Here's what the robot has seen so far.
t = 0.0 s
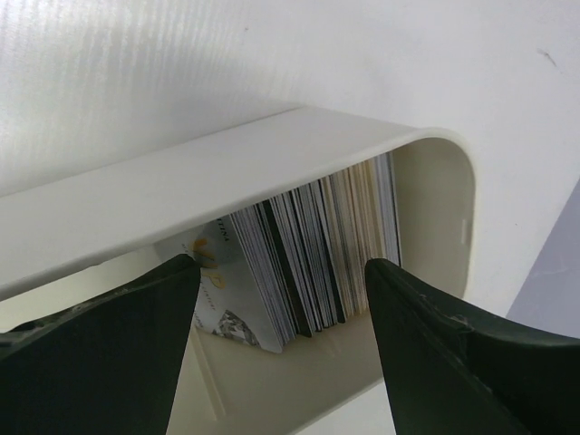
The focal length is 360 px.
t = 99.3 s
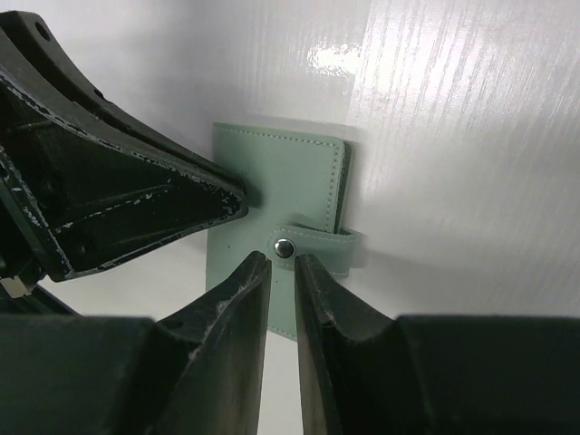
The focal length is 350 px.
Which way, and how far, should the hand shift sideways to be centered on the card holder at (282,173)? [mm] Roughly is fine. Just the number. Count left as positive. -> +2
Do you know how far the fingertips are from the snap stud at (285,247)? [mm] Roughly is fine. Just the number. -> 22
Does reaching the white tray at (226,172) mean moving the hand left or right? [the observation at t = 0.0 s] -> left
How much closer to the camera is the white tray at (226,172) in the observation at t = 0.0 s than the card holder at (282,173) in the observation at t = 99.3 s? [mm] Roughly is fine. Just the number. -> 63
